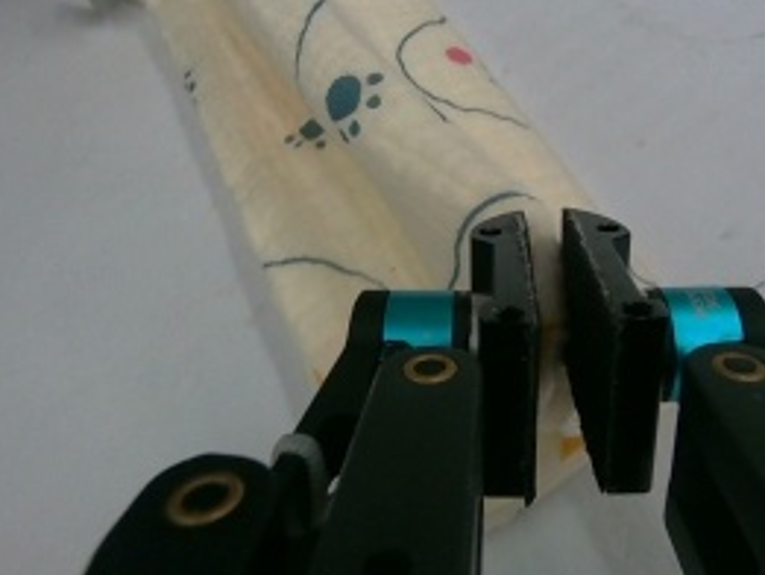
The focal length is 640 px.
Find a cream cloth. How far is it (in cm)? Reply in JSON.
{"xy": [376, 145], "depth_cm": 16.0}
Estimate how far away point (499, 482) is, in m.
0.08
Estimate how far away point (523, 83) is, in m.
0.19
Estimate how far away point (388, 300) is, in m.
0.09
